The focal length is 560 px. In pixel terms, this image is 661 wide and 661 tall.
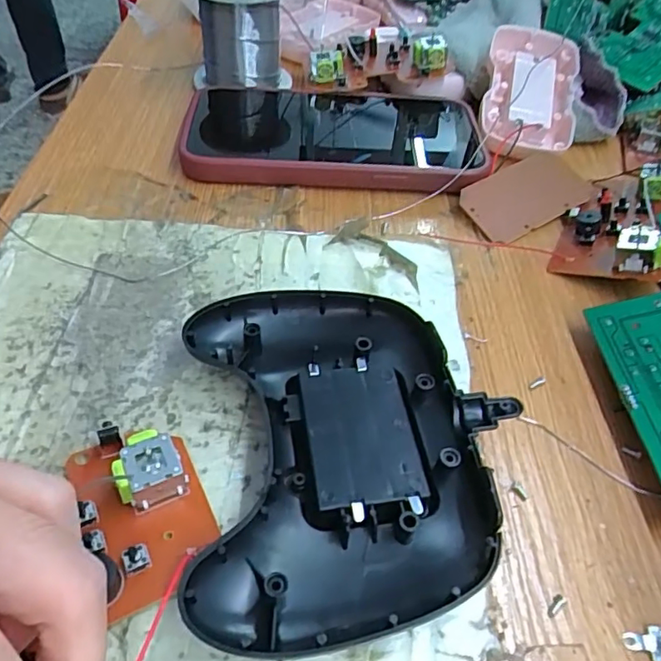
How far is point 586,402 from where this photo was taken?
0.716 ft

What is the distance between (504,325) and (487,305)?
1.3 centimetres

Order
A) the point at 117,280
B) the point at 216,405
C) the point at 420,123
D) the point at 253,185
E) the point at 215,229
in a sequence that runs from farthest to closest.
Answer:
the point at 420,123 → the point at 253,185 → the point at 215,229 → the point at 117,280 → the point at 216,405

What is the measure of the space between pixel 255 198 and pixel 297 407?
5.44 inches

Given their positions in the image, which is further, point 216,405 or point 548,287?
point 548,287

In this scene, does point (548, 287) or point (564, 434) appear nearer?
point (564, 434)

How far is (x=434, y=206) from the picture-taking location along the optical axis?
291 mm

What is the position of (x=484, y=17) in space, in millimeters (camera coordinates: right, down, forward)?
(108, -220, 393)

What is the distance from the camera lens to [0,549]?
111 millimetres

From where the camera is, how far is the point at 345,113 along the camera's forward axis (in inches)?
13.86

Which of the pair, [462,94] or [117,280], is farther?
[462,94]

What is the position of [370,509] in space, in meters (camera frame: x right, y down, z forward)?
(0.012, 0.054, 0.167)

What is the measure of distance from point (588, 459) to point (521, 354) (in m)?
0.050

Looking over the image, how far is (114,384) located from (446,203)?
0.612 feet

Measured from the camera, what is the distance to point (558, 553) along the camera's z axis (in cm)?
17.9

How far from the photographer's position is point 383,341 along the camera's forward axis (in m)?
0.219

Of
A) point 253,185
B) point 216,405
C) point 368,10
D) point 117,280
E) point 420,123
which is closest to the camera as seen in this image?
point 216,405

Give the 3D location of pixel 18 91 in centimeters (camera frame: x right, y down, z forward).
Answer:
(-101.3, -77.8, 181.7)

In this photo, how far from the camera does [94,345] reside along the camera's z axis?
0.218 meters

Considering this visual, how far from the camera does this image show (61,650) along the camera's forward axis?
114 millimetres

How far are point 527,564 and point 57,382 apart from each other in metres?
0.173

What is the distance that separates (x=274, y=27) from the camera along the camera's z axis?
338 mm

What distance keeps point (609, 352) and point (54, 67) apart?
6.524 ft
